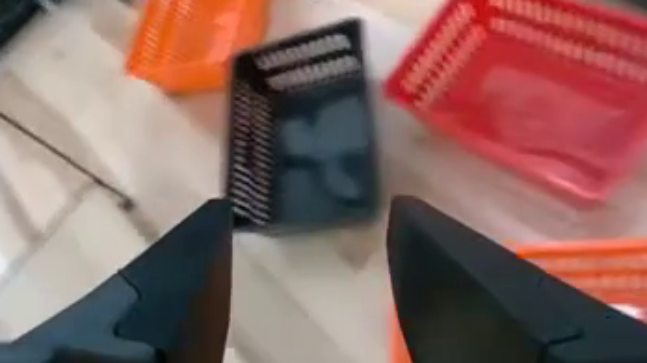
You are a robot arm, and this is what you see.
From the hand's current position, the red basket seen at 540,73 is to the right.
The remaining forward travel before the fingers are even with the black basket seen at 300,155 is 34.9 cm.
Depth-wise, along the approach, the red basket seen at 540,73 lies in front of the fingers by 31.2 cm.
